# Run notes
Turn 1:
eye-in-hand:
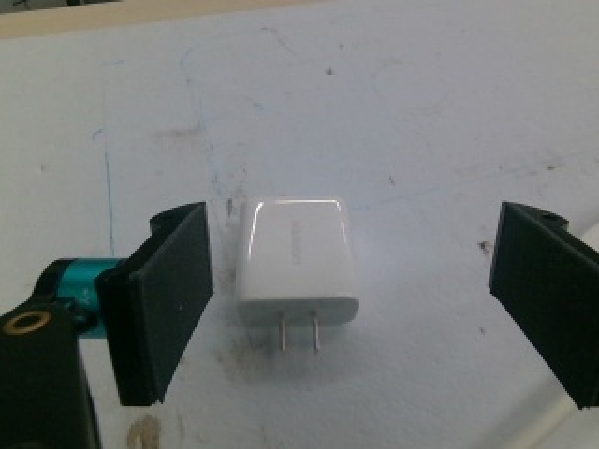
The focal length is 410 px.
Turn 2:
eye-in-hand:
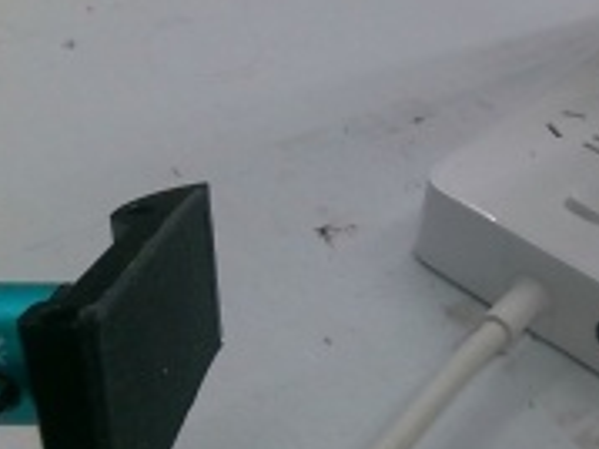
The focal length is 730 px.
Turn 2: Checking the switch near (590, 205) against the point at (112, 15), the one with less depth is the switch near (590, 205).
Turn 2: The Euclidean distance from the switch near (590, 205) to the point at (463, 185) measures 3.5 cm.
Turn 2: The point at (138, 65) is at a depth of 30.5 cm.
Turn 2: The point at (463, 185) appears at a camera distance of 19.8 cm.
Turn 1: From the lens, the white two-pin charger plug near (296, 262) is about 15.1 cm away.
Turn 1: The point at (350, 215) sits 19.9 cm from the camera.
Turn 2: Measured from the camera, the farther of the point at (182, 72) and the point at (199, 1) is the point at (199, 1).
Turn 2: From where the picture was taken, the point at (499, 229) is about 18.6 cm away.
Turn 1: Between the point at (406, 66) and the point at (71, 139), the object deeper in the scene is the point at (406, 66).
